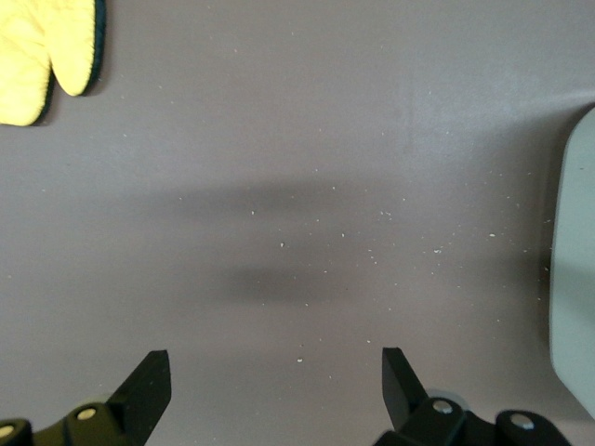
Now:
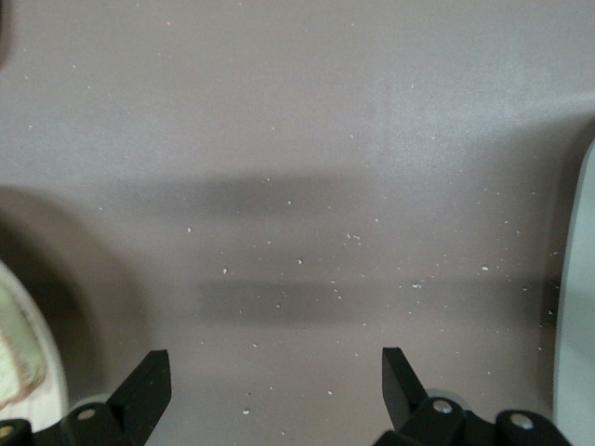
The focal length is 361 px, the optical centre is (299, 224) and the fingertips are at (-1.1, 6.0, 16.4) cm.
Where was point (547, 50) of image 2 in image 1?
[536, 60]
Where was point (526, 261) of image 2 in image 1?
[525, 228]
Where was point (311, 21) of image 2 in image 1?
[349, 45]
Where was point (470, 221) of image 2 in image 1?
[479, 197]
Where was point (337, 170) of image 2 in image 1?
[372, 161]
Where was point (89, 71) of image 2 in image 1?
[172, 89]
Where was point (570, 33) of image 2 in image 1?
[553, 47]
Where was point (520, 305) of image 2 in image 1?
[521, 263]
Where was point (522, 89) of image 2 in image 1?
[517, 92]
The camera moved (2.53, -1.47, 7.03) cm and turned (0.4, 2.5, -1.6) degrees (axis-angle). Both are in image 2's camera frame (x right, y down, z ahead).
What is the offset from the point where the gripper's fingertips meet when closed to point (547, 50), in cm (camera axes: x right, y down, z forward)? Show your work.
In image 1: (536, 60)
Lens distortion: small
With the camera's turn undone = (536, 60) rotated by (-0.4, -2.5, 1.6) degrees = (518, 74)
Disparity in x = 518 - 547 = -29 px
Pixels from centre = 518 - 299 = 219 px
Depth = (focal length × move right - pixels from centre × move ahead) / disparity = (361 × 2.53 - 219 × 7.03) / (-29) = (913.33 - 1539.57) / (-29) = -626.24 / (-29) = 21.6 cm
Right of the camera ≈ 15.0 cm
Down from the camera ≈ -10.6 cm
Offset = (right, down, depth) - fingertips = (15.0, -10.6, 21.6) - (-1.1, 6.0, 16.4) = (16.1, -16.6, 5.2) cm
Between the fingers? no
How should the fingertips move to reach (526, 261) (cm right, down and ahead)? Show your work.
In image 1: (525, 228)
Lens distortion: small
With the camera's turn undone = (525, 228) rotated by (-0.4, -2.5, 1.6) degrees = (503, 236)
Disparity in y = 236 - 261 = -25 px
Pixels from centre = 236 - 224 = 12 px
Depth = (focal length × move down - pixels from centre × move ahead) / disparity = (361 × (-1.47) - 12 × 7.03) / (-25) = (-530.67 - 84.36) / (-25) = -615.03 / (-25) = 24.6 cm
Right of the camera ≈ 15.6 cm
Down from the camera ≈ 2.6 cm
Offset = (right, down, depth) - fingertips = (15.6, 2.6, 24.6) - (-1.1, 6.0, 16.4) = (16.7, -3.4, 8.2) cm
Between the fingers? no
